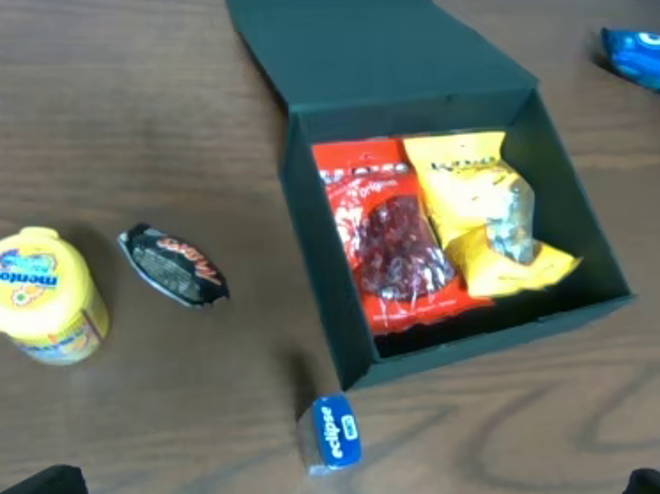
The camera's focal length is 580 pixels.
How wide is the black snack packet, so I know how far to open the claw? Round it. 4 centimetres.
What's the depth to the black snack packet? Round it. 39 centimetres.
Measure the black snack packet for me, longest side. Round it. 8 centimetres.
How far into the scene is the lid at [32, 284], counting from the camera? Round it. 29 centimetres.
